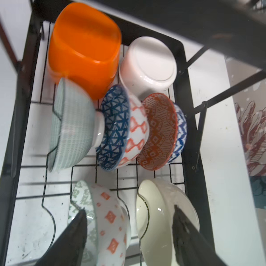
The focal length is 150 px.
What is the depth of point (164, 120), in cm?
23.4
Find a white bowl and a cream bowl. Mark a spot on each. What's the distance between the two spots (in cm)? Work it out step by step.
White bowl: pixel (149, 64), depth ≈ 26.3 cm
Cream bowl: pixel (159, 219), depth ≈ 22.9 cm
Gap across the image ≈ 23.6 cm
Depth gap = 26.3 - 22.9 = 3.4 cm
Distance = √(gap across the image² + depth gap²) = √(23.6² + 3.4²) = 23.8 cm
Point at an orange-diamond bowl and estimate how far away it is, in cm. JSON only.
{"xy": [107, 219], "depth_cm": 14.5}
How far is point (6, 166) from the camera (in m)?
0.159
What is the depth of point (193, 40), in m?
0.065
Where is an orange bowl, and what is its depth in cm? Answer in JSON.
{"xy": [83, 48], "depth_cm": 19.2}
